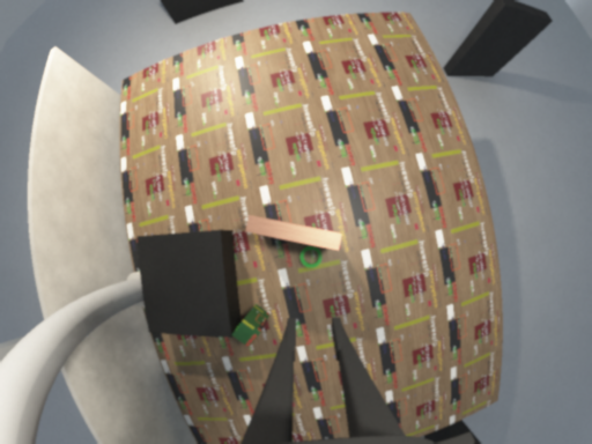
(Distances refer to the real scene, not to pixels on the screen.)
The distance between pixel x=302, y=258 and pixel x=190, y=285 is 24 cm.
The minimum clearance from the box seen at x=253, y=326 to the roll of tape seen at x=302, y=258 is 14 cm.
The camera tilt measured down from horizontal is 86 deg.
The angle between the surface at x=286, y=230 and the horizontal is 0 deg.
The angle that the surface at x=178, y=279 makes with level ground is 0 deg.
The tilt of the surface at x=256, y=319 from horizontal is 90 deg.
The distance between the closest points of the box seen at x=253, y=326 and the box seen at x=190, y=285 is 1 cm.
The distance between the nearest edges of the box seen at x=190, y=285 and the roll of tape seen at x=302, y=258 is 15 cm.
